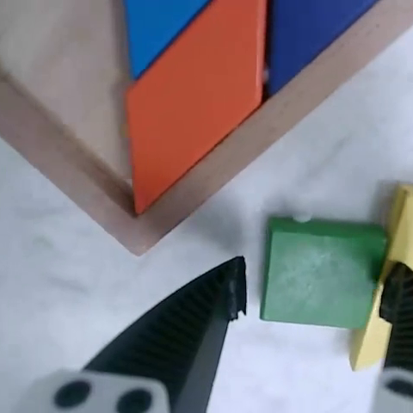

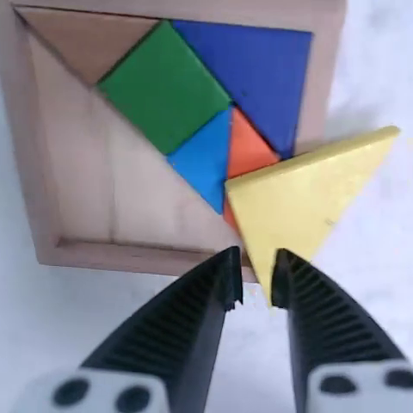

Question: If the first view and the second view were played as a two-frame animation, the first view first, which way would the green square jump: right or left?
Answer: left

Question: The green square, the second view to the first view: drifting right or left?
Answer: right

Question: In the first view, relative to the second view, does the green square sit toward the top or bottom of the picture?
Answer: bottom

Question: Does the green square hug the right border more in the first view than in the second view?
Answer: yes

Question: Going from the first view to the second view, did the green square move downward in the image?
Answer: no

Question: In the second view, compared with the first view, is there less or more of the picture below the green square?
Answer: more

